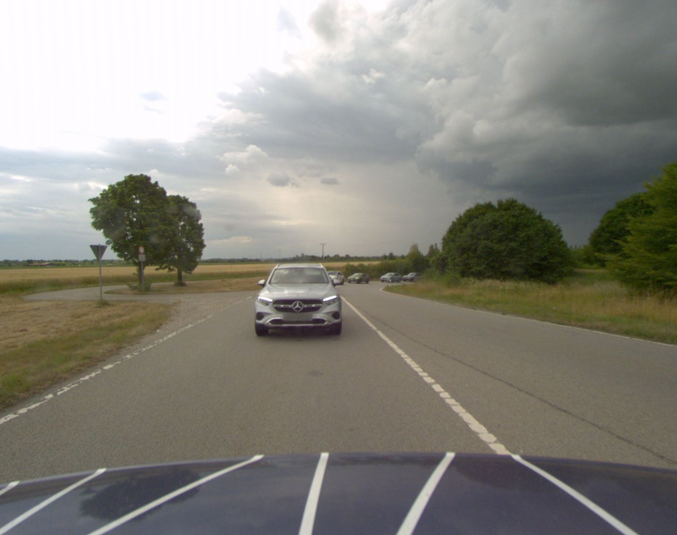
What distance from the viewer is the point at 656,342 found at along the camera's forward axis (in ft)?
26.2

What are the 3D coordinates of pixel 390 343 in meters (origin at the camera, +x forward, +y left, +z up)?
(7.94, -1.07, -1.62)

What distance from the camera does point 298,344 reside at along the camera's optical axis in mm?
7841

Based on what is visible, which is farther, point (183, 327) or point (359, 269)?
point (359, 269)

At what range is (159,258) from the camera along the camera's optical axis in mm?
27300

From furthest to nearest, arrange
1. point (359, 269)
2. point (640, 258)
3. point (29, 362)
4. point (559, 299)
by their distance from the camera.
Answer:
point (359, 269), point (559, 299), point (640, 258), point (29, 362)

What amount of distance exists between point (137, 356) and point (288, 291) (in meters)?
3.25

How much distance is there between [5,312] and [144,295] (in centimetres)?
915

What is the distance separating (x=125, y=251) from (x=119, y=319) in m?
16.3

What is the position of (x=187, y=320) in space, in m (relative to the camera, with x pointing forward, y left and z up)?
(11.96, 4.96, -1.73)

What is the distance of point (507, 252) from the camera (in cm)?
2877

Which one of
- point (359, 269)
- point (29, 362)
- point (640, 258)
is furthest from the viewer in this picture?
point (359, 269)

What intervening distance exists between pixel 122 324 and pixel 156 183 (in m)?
18.9

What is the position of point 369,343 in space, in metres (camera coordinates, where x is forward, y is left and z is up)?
(8.00, -0.65, -1.62)

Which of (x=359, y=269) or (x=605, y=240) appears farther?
(x=359, y=269)

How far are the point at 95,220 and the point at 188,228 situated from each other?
321 inches

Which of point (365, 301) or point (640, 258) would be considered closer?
point (640, 258)

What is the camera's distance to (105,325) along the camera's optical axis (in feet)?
36.8

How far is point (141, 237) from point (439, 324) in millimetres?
24278

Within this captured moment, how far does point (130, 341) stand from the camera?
8.29m

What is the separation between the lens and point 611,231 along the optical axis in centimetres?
4491

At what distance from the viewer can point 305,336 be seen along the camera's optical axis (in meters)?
8.81

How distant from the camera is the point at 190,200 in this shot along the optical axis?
33252 millimetres
